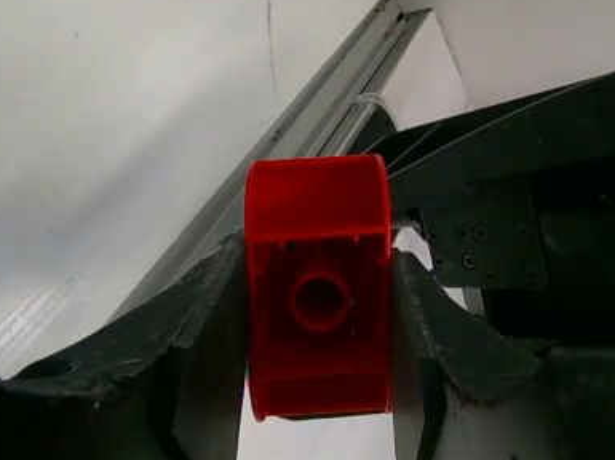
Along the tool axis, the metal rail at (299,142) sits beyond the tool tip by 0.291 m.
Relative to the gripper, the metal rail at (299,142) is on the left.
